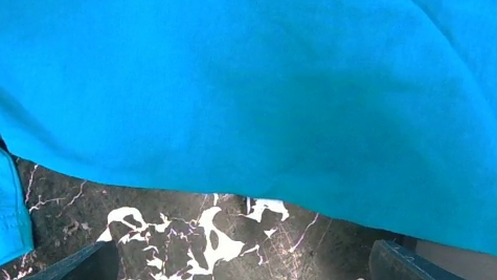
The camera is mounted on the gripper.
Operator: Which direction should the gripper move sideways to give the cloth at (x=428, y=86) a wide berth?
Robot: Left.
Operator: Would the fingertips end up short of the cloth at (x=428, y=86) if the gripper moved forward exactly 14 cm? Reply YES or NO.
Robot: NO.
